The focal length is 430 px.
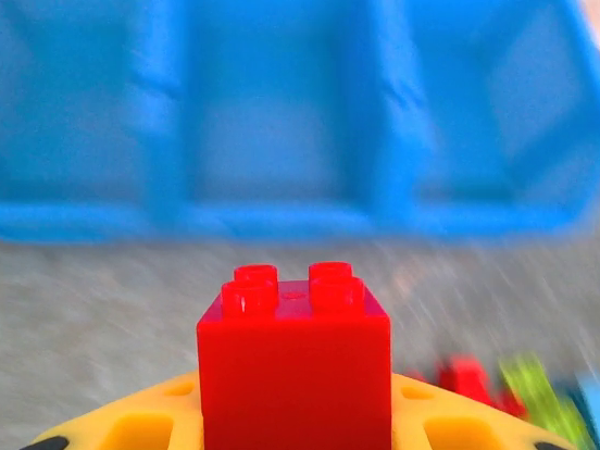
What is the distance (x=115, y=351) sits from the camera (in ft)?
0.973

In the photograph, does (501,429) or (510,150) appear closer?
(501,429)

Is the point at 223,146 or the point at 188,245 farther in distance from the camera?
the point at 223,146

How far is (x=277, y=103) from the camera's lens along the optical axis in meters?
0.390

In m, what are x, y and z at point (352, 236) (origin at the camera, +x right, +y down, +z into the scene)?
(0.043, 0.010, 0.354)

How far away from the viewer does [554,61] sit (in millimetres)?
349

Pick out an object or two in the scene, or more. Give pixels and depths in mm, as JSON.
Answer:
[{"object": "red brick", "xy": [294, 387], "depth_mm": 66}]

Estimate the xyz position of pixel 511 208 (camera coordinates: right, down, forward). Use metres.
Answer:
(0.157, -0.012, 0.319)

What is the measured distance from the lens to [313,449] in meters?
0.067

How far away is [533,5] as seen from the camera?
37.2 cm

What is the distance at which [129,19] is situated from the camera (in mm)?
391

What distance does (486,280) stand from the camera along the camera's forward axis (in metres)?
0.354

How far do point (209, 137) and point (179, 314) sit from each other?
152mm

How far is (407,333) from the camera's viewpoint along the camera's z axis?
328 millimetres

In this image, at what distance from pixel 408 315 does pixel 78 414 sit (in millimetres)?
246

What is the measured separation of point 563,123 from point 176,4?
11.87 inches

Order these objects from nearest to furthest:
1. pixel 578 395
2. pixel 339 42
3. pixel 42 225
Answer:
pixel 42 225, pixel 578 395, pixel 339 42
